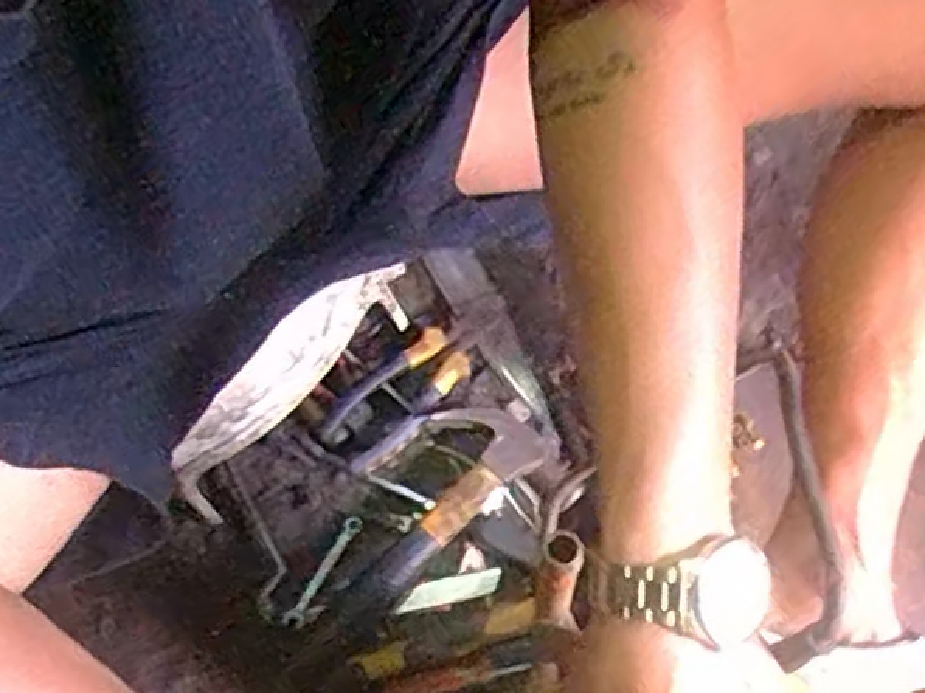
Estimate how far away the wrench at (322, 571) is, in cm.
78.3
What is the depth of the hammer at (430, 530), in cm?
78.5
